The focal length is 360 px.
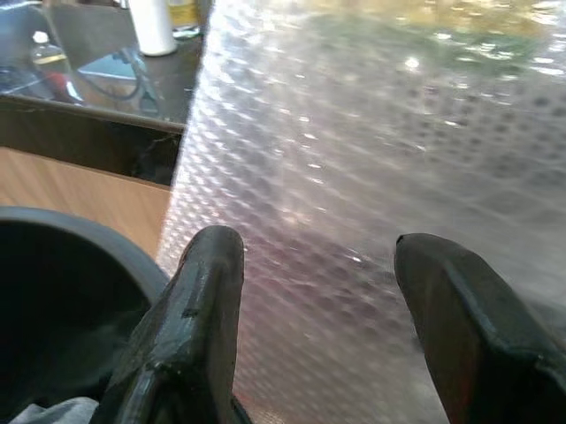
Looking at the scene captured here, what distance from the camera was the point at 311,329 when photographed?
152 millimetres

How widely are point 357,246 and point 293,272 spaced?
0.103 feet

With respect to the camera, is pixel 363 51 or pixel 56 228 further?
pixel 56 228

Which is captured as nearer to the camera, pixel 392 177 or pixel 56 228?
pixel 392 177

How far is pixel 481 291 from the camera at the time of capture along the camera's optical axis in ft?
0.22

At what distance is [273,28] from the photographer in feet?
0.40

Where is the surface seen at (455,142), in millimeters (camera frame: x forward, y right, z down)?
(103, 49, -20)

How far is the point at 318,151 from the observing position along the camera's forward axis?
129 mm

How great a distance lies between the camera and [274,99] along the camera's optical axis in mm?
127

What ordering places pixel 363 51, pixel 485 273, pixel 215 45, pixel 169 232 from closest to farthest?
pixel 485 273, pixel 363 51, pixel 215 45, pixel 169 232

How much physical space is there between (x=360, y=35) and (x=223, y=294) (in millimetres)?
81

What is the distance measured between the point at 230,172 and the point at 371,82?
0.07 metres

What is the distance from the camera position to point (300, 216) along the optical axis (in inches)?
5.82

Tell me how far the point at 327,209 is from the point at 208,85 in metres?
0.07

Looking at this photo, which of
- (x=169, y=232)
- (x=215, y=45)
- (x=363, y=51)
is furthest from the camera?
(x=169, y=232)

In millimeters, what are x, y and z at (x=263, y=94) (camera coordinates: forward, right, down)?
(130, -8, -43)

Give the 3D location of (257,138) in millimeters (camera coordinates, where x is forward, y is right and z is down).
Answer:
(138, -11, -28)

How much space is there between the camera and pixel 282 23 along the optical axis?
118 mm

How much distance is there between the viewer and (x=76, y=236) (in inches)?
6.76

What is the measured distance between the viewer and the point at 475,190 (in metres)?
0.10

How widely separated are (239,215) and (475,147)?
93 mm

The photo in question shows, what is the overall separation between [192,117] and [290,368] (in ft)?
0.42
